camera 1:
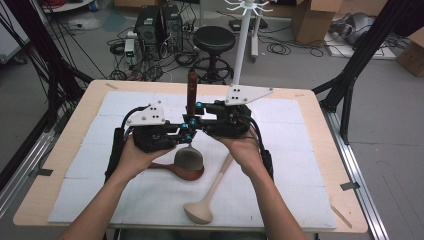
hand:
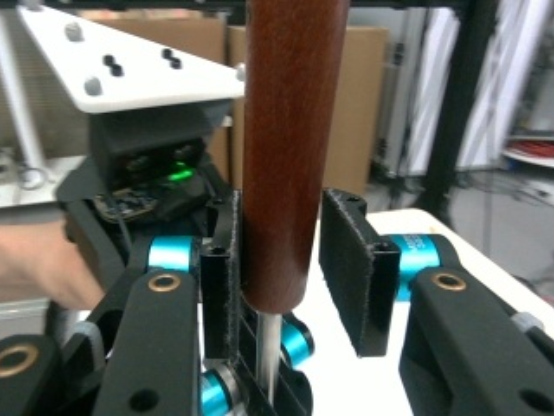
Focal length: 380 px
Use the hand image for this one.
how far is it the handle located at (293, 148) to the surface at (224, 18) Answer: 73.8 in
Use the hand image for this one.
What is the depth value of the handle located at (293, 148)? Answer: 3.1 in
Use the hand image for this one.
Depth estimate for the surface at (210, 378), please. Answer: 4.7 in
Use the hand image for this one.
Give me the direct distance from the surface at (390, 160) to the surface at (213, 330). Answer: 88.3 in
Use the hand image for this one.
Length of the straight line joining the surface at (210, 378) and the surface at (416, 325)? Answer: 3.0 in
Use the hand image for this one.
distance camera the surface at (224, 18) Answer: 67.8 in
